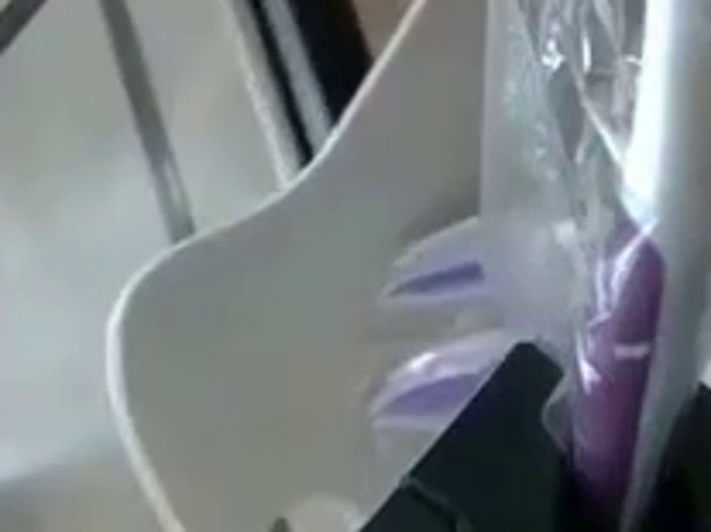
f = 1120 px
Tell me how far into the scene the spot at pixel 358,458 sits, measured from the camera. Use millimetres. 200
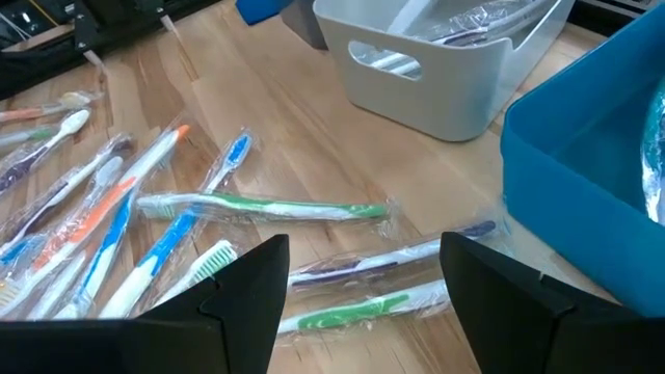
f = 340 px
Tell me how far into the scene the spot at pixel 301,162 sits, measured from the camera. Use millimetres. 260
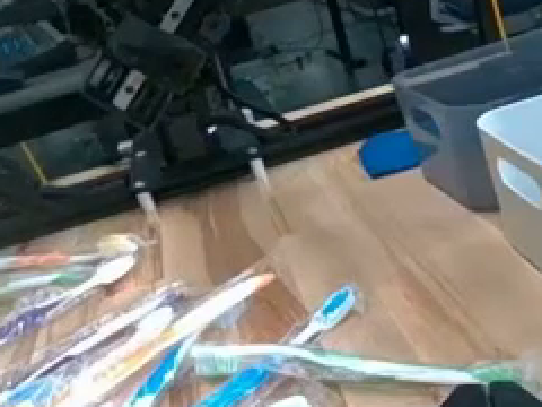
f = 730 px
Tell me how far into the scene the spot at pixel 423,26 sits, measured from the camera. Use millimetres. 3637
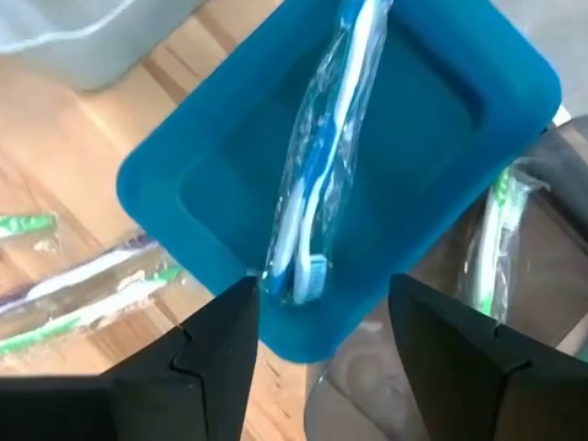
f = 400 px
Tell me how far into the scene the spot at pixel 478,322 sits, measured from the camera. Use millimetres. 74
